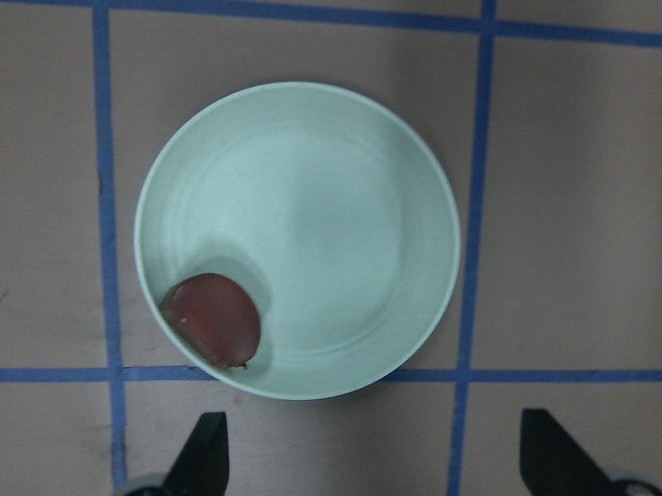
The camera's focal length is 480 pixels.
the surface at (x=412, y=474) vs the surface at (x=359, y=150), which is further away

The surface at (x=412, y=474)

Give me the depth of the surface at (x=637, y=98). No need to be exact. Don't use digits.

Three hundred twenty-three millimetres

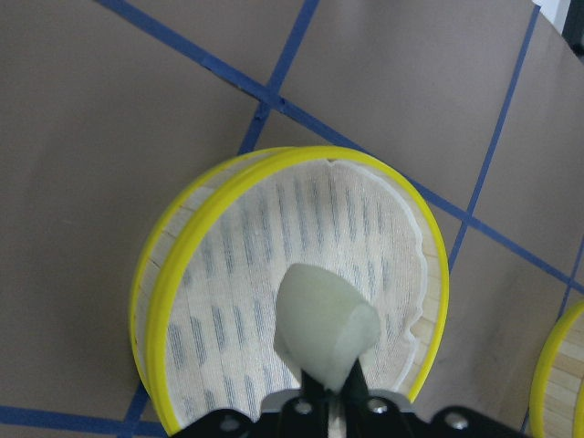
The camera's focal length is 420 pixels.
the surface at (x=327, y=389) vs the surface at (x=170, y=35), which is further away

The surface at (x=170, y=35)

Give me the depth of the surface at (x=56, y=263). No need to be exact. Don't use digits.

Two hundred thirty millimetres

